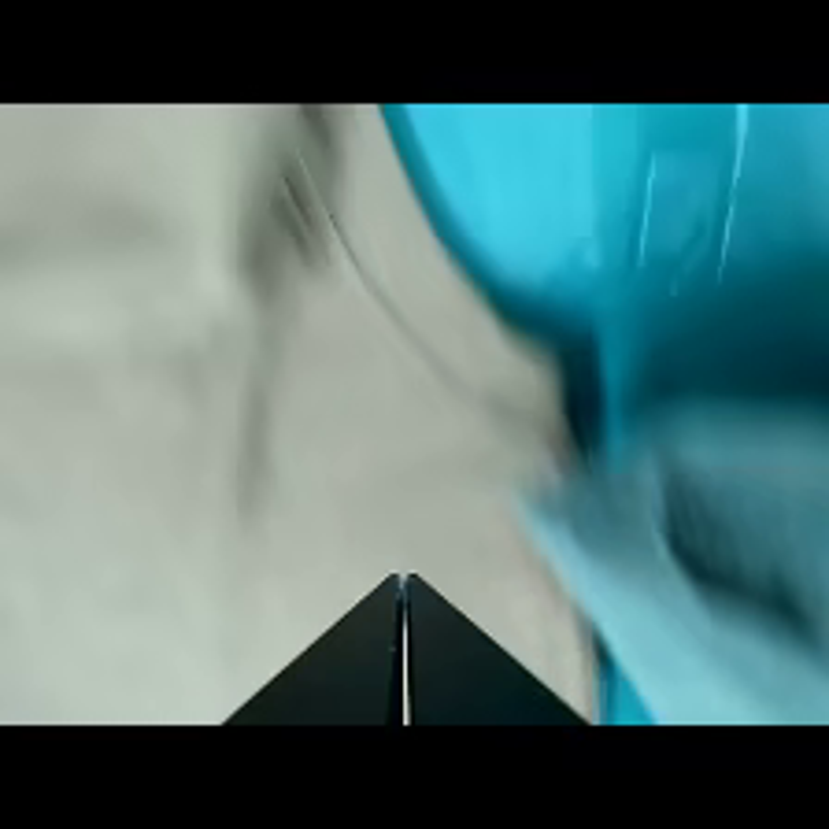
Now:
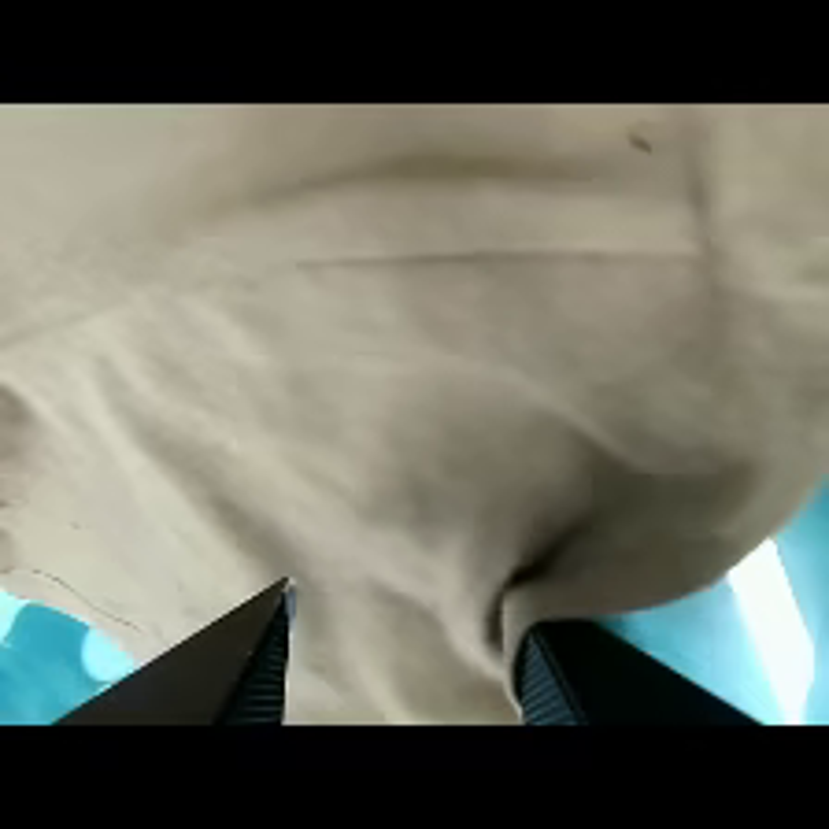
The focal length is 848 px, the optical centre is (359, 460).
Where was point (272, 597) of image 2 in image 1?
on the gripper
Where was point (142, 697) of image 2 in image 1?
on the gripper
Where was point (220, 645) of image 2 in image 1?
on the gripper
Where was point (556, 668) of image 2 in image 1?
on the gripper
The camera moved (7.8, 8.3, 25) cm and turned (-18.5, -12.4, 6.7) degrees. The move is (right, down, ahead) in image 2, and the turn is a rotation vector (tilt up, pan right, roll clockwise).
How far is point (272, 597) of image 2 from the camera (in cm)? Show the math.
Same point in image 1: it moves with the camera, so can't triangulate
Depth by eye ≈ 15.2 cm
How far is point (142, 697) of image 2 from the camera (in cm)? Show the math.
Same point in image 1: it moves with the camera, so can't triangulate
Depth by eye ≈ 11.3 cm
